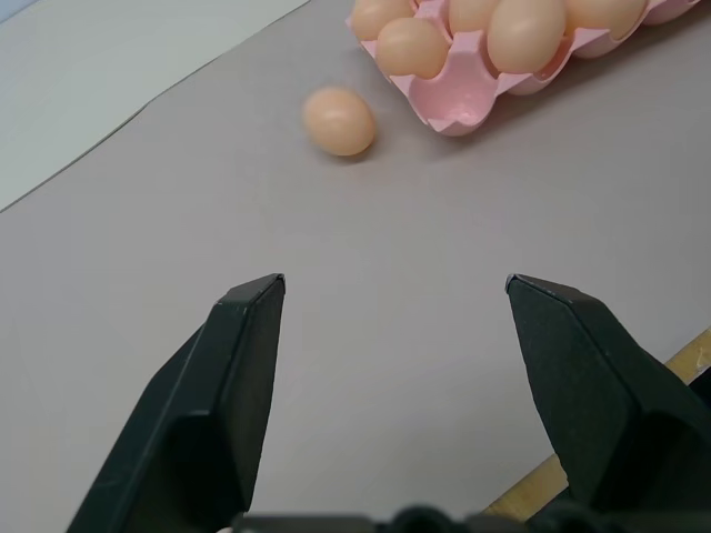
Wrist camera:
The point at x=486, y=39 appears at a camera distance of 251 millimetres.
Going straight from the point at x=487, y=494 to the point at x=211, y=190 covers 240 millimetres.
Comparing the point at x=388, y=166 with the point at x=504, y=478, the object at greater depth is the point at x=388, y=166.
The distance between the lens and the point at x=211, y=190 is 295 millimetres.
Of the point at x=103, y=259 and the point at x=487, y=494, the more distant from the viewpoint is the point at x=103, y=259.
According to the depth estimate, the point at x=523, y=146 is 246 millimetres from the camera.
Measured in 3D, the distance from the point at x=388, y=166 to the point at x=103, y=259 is 199 millimetres.
